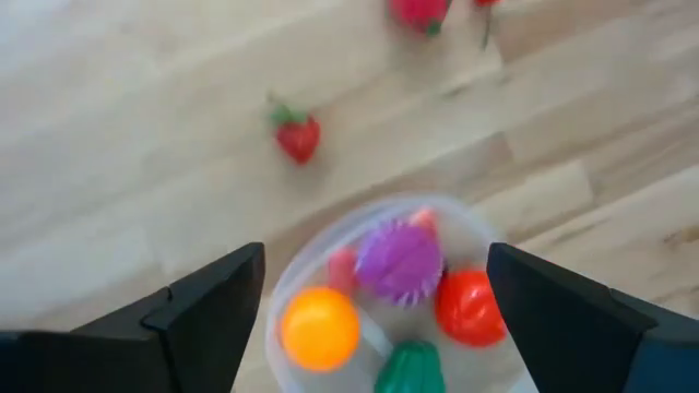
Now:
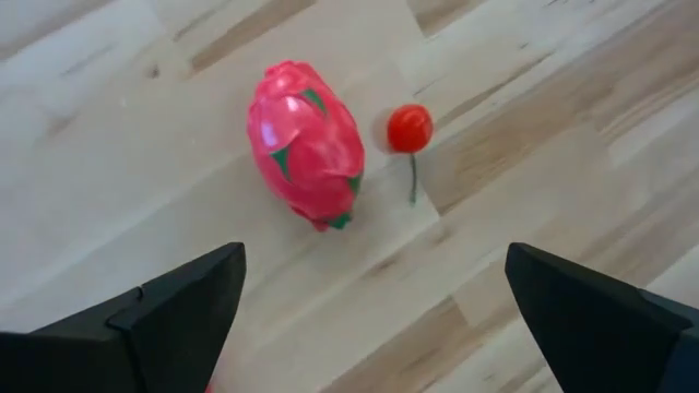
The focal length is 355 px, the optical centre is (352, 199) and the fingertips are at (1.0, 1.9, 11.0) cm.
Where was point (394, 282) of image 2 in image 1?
[461, 106]
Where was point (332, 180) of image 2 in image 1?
out of view
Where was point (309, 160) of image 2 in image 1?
out of view
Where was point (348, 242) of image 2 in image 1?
[430, 66]
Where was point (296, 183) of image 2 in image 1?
out of view
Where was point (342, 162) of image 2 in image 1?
out of view
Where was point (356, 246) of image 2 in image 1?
[435, 70]
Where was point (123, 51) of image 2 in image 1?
out of view
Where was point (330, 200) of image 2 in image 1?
[424, 6]
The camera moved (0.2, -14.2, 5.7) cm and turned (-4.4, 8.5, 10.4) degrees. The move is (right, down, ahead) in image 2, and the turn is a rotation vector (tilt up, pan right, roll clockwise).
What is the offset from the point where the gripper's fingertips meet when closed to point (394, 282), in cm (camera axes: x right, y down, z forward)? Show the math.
In image 1: (461, 106)
Lens distortion: small
With the camera's turn undone = (461, 106) rotated by (4.4, -8.5, -10.4) degrees = (387, 66)
Parallax in y = 66 - 282 = -216 px
Pixels from centre = 66 - 199 = -133 px
Depth = (focal length * move down - pixels from centre * move ahead) / parallax = (355 * (-14.2) - (-133) * 5.7) / (-216) = (-5041 - (-758.1)) / (-216) = -4282.9 / (-216) = 19.8 cm
Right of the camera = (x - centre x) * depth / focal length = (394 - 352) * 19.8 / 355 = 2.3 cm
Down from the camera = (y - centre y) * depth / focal length = (282 - 199) * 19.8 / 355 = 4.6 cm
Offset = (right, down, depth) - fingertips = (2.3, 4.6, 19.8) - (1.0, 1.9, 11.0) = (1.3, 2.7, 8.8) cm
Between the fingers? no
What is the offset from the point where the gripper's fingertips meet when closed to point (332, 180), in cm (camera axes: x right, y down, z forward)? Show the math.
In image 1: out of view, so can't triangulate
Estimated depth ~ 14.8 cm
Right of the camera = (x - centre x) * depth / focal length = (332 - 352) * 14.8 / 355 = -0.8 cm
Down from the camera = (y - centre y) * depth / focal length = (180 - 199) * 14.8 / 355 = -0.8 cm
Offset = (right, down, depth) - fingertips = (-0.8, -0.8, 14.8) - (1.0, 1.9, 11.0) = (-1.8, -2.7, 3.8) cm
Between the fingers? no
